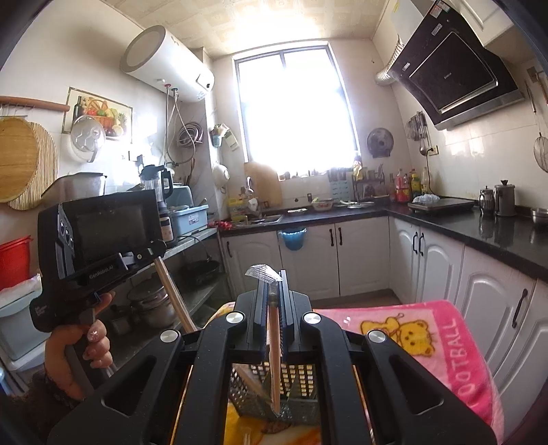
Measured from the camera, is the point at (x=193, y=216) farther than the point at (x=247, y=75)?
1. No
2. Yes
1

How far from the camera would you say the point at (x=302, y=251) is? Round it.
5 feet.

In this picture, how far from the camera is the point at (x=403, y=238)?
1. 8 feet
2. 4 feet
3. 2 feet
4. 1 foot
2

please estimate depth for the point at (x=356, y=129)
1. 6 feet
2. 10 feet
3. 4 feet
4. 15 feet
1

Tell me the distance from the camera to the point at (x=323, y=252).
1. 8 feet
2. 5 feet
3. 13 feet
2

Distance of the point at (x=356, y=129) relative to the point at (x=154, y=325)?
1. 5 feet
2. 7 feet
2

